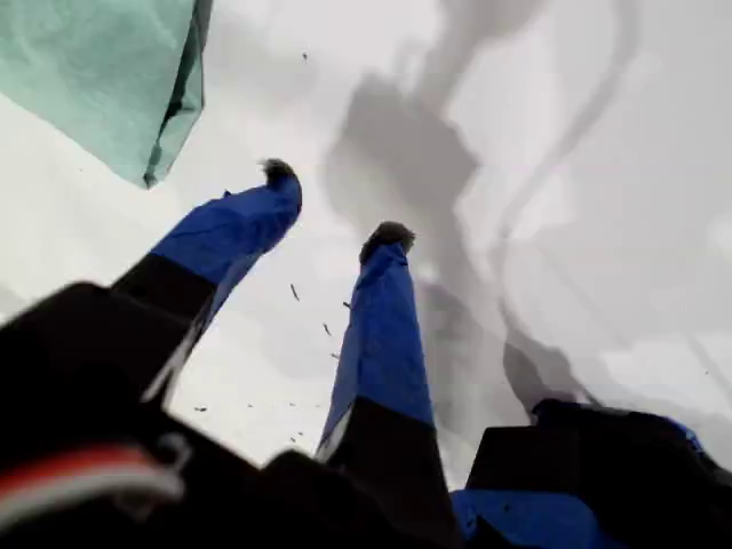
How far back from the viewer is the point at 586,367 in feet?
0.901

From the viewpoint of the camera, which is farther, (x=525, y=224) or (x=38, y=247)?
(x=38, y=247)

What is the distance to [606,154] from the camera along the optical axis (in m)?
0.245

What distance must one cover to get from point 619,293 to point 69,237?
13.53 inches

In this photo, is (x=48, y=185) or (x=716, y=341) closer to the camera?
(x=716, y=341)

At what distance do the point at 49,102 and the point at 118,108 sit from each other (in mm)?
52

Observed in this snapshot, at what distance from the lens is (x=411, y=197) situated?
28.2 centimetres

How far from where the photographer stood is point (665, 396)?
10.44 inches

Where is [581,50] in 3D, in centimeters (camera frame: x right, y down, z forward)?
(9.1, -9.4, 23.7)

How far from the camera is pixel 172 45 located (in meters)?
0.300

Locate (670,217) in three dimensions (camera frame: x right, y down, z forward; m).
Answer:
(0.132, -0.024, 0.243)

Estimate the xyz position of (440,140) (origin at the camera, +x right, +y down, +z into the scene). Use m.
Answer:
(0.037, -0.064, 0.268)

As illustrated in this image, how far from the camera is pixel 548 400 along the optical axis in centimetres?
28.6

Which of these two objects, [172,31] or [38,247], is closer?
[172,31]

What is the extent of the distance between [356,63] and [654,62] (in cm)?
13.0

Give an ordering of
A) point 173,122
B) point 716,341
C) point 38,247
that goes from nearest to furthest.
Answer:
point 716,341
point 173,122
point 38,247

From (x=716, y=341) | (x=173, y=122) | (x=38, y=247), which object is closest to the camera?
(x=716, y=341)

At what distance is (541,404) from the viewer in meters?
0.285

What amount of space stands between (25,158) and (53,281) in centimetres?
8.8

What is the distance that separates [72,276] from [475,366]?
0.285 meters

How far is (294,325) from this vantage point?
0.333 meters

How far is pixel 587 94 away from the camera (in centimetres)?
24.1
